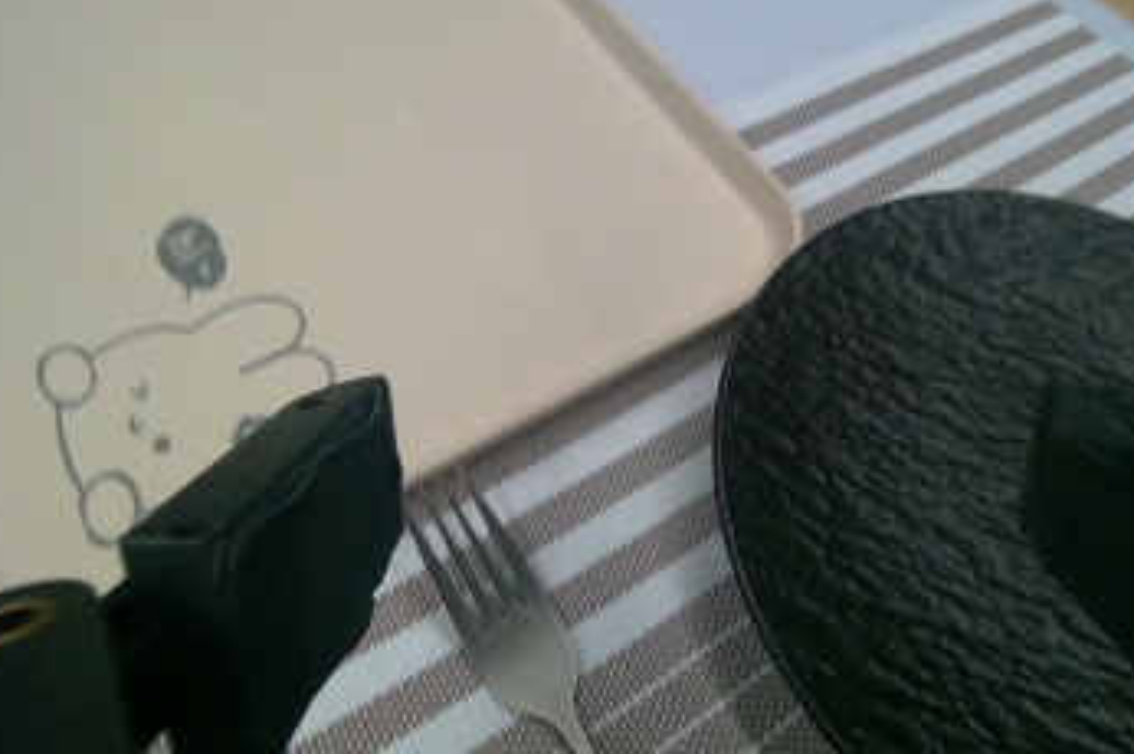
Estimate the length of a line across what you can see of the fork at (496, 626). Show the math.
Physical span ≈ 2.3 cm
Opposite edges: (466, 644), (545, 598)
Span in pixels = sqrt((545 - 466)^2 + (644 - 598)^2) = 91 px
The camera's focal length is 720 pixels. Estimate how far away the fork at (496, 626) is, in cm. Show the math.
Distance = focal length * physical span / span in pixels = 720 * 2.3 / 91 = 18.2 cm
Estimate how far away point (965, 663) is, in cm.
17.9
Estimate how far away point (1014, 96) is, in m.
0.314
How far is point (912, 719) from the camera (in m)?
0.168
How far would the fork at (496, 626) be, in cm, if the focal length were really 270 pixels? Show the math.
Distance = focal length * physical span / span in pixels = 270 * 2.3 / 91 = 6.8 cm
